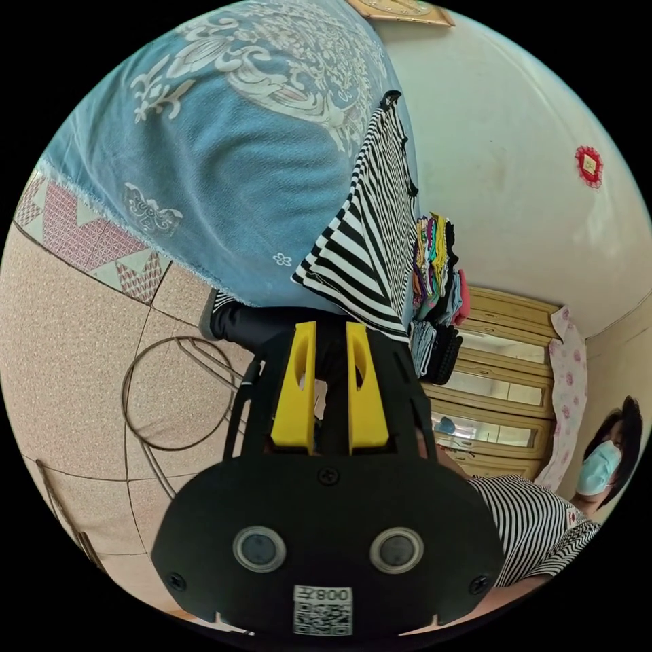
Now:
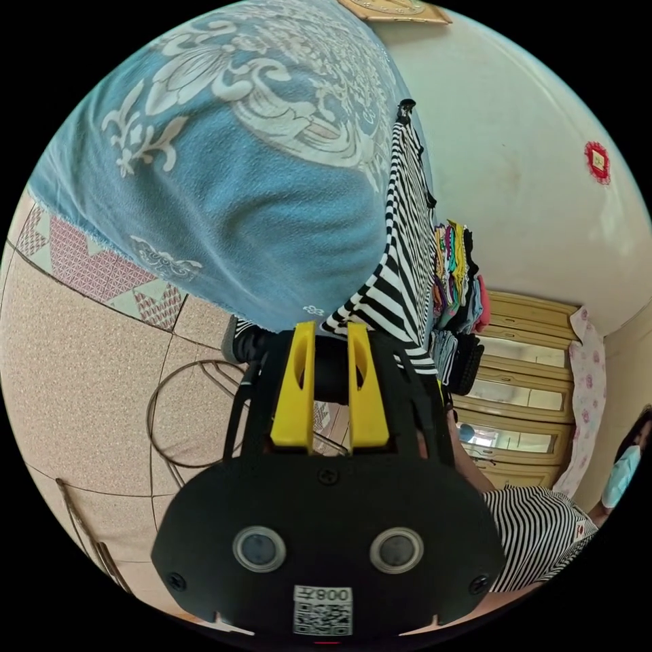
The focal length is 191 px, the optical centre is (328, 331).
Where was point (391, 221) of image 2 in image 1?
[356, 178]
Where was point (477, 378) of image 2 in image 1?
[455, 370]
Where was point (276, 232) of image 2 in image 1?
[248, 170]
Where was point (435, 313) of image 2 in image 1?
[415, 304]
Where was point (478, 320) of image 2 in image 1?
[457, 313]
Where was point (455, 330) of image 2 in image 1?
[434, 321]
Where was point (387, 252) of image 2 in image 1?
[350, 200]
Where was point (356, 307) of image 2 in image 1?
[322, 252]
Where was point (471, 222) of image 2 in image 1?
[454, 217]
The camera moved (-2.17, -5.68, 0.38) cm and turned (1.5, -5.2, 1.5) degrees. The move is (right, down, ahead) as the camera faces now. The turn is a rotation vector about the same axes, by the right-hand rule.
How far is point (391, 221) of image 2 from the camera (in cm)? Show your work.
In image 1: (356, 178)
Lens distortion: too large to triangulate
Depth by eye: about 17.2 cm
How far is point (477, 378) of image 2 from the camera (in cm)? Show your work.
In image 1: (455, 370)
Lens distortion: too large to triangulate
Depth by eye: about 138.8 cm
